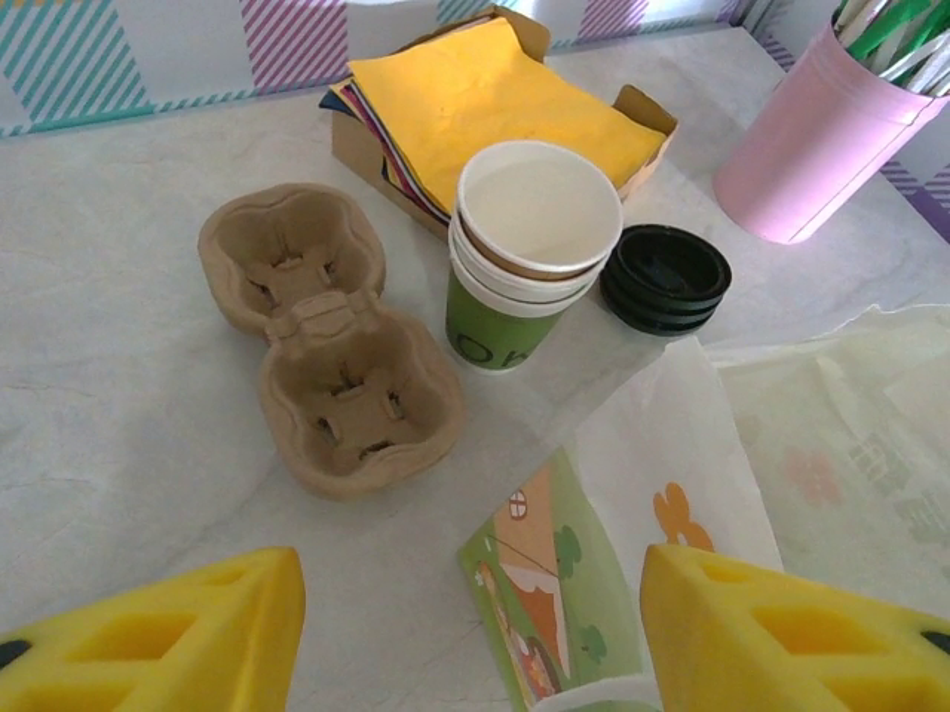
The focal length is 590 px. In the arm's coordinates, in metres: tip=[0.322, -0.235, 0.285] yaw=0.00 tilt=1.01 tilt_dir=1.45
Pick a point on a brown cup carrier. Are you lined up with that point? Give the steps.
Brown cup carrier: at (327, 334)
Spot straight below the gripper: (379, 669)
Gap right in the picture ≈ -0.045 m
Gap up in the picture ≈ 0.173 m
Picture right, in the arm's axes = (cos(yaw), sin(yaw)) = (cos(0.00), sin(0.00)) = (1.000, 0.000)
Picture up, in the arm's axes = (-sin(yaw), cos(yaw)) = (0.000, 1.000)
Move = gap right * picture right + gap up * picture up = -0.045 * (1.000, 0.000) + 0.173 * (0.000, 1.000) = (-0.045, 0.173) m
Target = tip + move = (0.322, -0.235) + (-0.045, 0.173) = (0.277, -0.062) m
Distance to move = sqrt((-0.045)^2 + 0.173^2) = 0.179 m
Lined up (within 0.02 m)? 0.179 >= 0.02, so no
